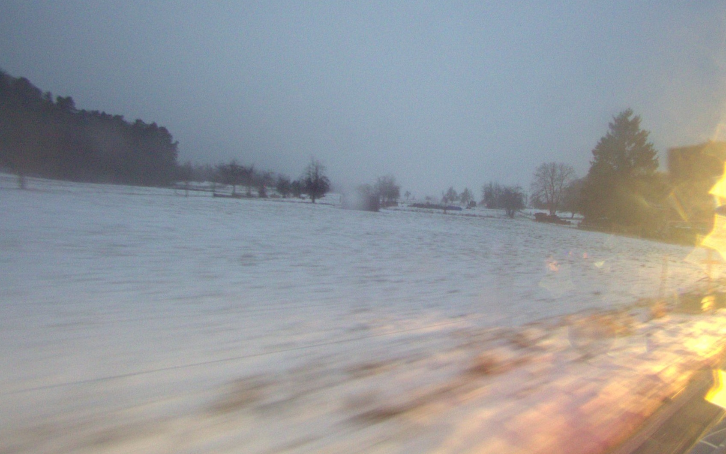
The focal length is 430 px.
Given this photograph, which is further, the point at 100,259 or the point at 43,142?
the point at 43,142

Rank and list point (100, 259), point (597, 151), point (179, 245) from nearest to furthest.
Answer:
point (100, 259)
point (179, 245)
point (597, 151)

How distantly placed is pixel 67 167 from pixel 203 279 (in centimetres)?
4339

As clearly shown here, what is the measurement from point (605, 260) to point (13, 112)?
163 ft

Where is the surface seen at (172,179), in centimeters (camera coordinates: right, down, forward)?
(-3126, -750, 7055)

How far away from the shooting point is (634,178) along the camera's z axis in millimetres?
62049

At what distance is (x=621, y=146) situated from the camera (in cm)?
6301

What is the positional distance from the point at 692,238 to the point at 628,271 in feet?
125

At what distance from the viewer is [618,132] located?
6501cm

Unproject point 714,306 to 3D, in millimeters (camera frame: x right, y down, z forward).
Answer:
(6921, 1509, 8225)

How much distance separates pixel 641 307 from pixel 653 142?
214ft

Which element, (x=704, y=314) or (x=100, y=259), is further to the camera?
(x=100, y=259)

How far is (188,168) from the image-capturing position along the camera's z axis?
69677 millimetres

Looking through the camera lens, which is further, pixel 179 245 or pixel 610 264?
pixel 610 264

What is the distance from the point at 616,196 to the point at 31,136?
235ft

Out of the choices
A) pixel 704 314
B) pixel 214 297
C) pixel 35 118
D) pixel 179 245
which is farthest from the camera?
pixel 35 118

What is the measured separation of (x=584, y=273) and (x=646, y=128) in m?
60.5

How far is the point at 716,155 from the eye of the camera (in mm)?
8834

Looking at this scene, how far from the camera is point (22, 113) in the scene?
1532 inches

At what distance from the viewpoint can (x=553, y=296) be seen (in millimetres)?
10315

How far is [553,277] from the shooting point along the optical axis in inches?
522

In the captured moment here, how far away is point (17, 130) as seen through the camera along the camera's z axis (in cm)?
3969

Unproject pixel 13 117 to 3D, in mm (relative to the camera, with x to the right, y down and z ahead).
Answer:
(-32279, -9695, 40002)
